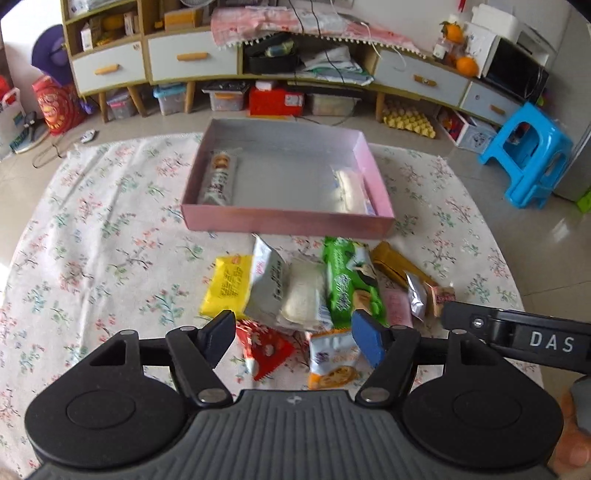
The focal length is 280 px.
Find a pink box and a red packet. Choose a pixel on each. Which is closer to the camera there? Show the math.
Pink box: pixel (284, 182), depth ≈ 37.5 cm
Red packet: pixel (267, 349), depth ≈ 22.8 cm
Depths: 22.8 < 37.5
Closer: red packet
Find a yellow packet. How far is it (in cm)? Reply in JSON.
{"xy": [228, 289], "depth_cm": 23.6}
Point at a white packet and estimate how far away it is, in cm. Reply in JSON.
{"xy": [349, 190], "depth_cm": 35.7}
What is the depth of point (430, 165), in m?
0.460
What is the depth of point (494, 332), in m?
0.101
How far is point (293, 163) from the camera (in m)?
0.401
